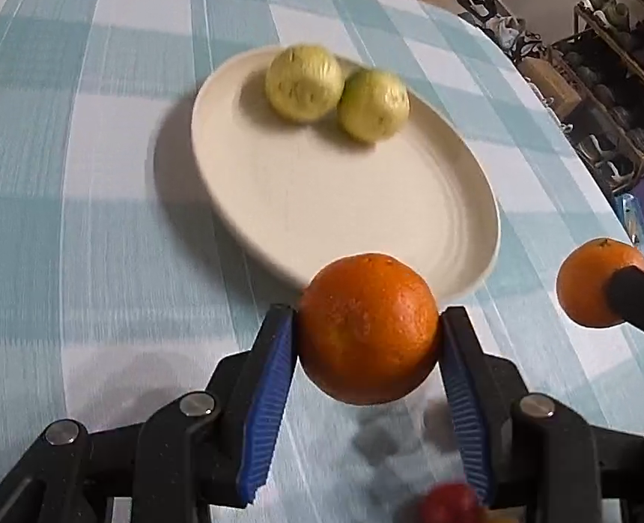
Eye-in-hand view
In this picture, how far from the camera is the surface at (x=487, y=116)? 19.3 inches.
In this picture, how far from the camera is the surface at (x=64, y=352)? 7.6 inches.
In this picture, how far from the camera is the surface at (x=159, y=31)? 13.3 inches.
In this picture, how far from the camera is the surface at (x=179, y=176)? 10.8 inches.
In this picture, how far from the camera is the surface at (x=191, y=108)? 12.1 inches.
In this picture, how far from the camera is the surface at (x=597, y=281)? 6.9 inches.
